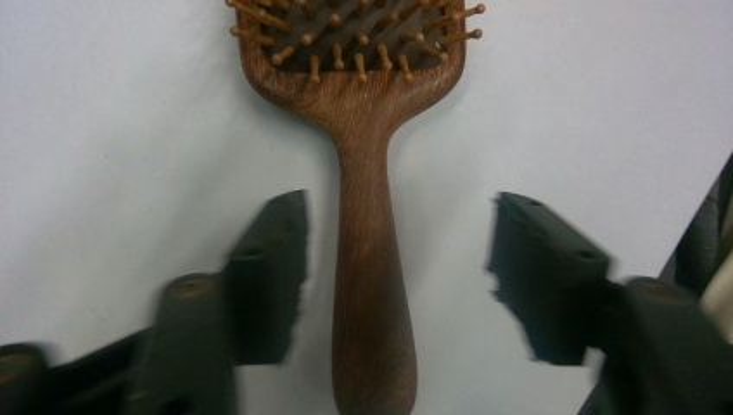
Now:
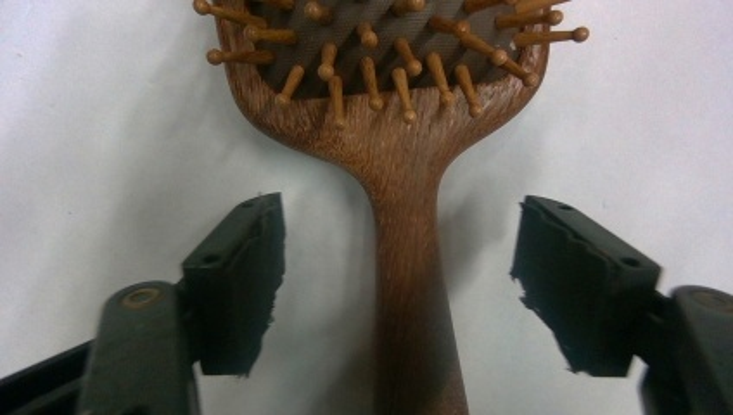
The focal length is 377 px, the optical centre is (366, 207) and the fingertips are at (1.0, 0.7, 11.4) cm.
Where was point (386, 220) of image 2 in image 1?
[347, 162]
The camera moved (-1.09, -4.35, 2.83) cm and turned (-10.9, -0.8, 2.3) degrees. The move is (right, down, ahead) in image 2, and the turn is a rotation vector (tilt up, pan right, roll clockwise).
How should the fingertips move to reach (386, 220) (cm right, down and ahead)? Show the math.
Match in image 1: (347, 162)
Lens distortion: small
Corrected for the turn = (347, 162) rotated by (10.9, 0.8, -2.3) degrees = (348, 87)
Shift in y = 87 - 220 = -133 px
Pixels from centre = 87 - 207 = -120 px
Depth = (focal length * move down - pixels from centre * move ahead) / shift = (377 * (-4.35) - (-120) * 2.83) / (-133) = (-1639.95 - (-339.6)) / (-133) = -1300.35 / (-133) = 9.8 cm
Right of the camera = (x - centre x) * depth / focal length = (386 - 366) * 9.8 / 377 = 0.5 cm
Down from the camera = (y - centre y) * depth / focal length = (220 - 207) * 9.8 / 377 = 0.3 cm
Offset = (right, down, depth) - fingertips = (0.5, 0.3, 9.8) - (1.0, 0.7, 11.4) = (-0.5, -0.4, -1.6) cm
Would the fingertips close on that exact spot? yes
